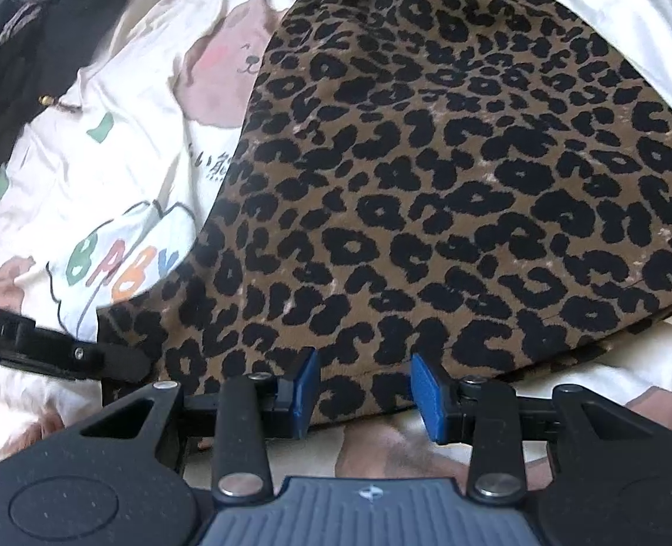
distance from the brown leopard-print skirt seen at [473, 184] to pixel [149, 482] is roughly 20.0 centimeters
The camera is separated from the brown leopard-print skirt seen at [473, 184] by 21.2 centimeters.
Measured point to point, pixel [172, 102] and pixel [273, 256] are 24.5 centimeters apart.
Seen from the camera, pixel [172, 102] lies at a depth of 37.8 centimeters.
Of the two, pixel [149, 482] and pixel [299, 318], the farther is pixel [299, 318].
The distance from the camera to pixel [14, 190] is 42.9 centimeters.
